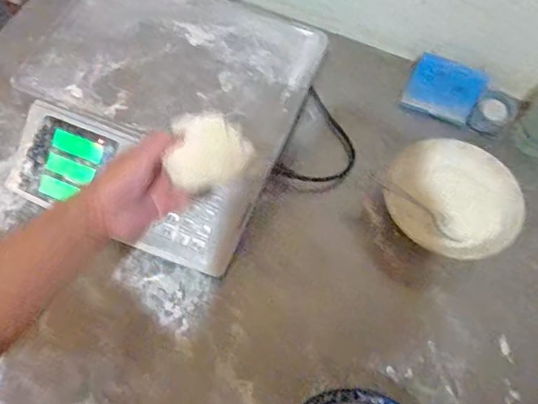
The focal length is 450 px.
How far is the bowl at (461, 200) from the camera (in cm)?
59.6
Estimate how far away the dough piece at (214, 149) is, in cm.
39.7
